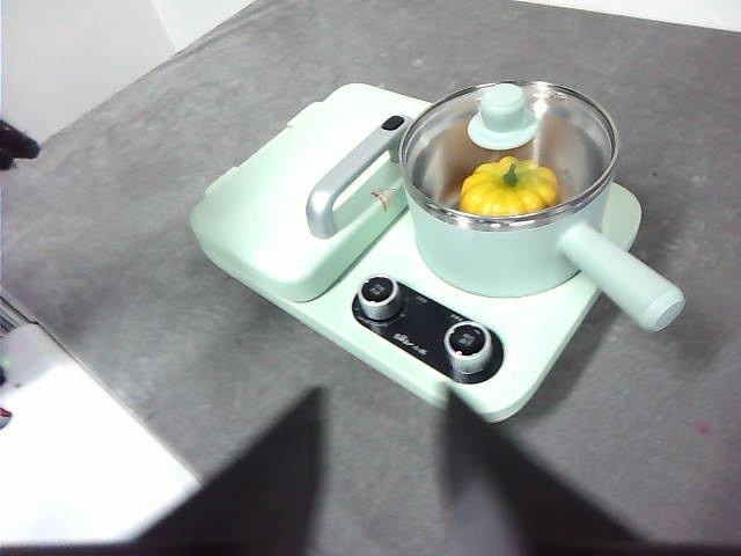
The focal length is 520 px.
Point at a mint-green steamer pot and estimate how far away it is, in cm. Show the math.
Pixel: (521, 255)
Opposite edges: (487, 296), (530, 82)
Size in pixels = sqrt((530 - 487)**2 + (296 - 82)**2) = 218 px
True size ~ 17.0 cm
Depth = focal length * true size / size in pixels = 520 * 17.0 / 218 = 40.6 cm
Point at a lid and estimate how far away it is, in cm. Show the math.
Pixel: (549, 124)
Opposite edges: (401, 159), (617, 151)
Size in pixels = sqrt((617 - 401)**2 + (159 - 151)**2) = 216 px
True size ~ 15.5 cm
Depth = focal length * true size / size in pixels = 520 * 15.5 / 216 = 37.3 cm
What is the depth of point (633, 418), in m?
0.391
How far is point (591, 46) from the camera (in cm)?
69.3
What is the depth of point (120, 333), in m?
0.537
